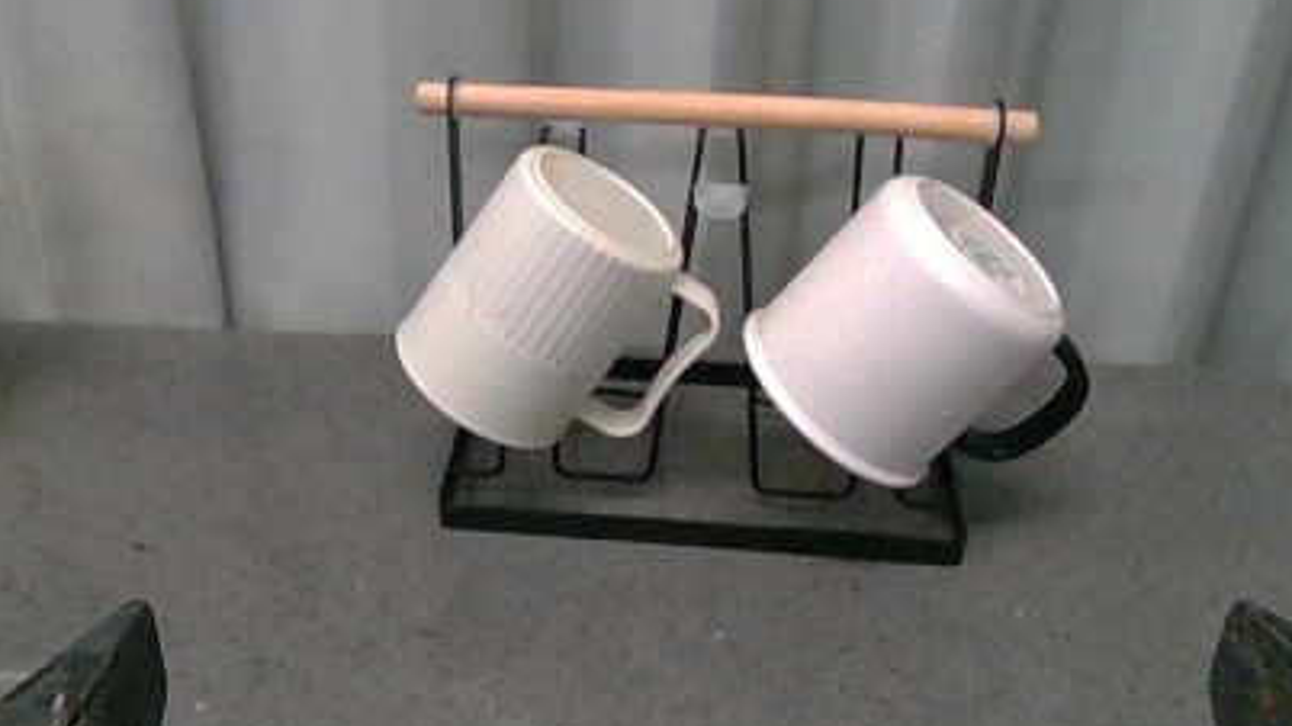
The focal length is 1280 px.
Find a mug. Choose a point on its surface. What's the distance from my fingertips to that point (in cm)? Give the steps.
Where the fingertips would meet: at (658, 637), depth ≈ 10.0 cm
Mug: at (509, 342), depth ≈ 48.7 cm
Forward = object depth - fingertip depth = 48.7 - 10.0 = 38.7 cm
Right of the fingertips ≈ -2.6 cm
Down from the fingertips ≈ -2.5 cm
Total distance = sqrt(forward^2 + right^2 + down^2) = sqrt(38.7^2 + (-2.6)^2 + (-2.5)^2) = 38.9 cm
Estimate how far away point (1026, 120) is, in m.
0.49
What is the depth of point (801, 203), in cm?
58.3
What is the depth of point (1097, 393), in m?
0.66
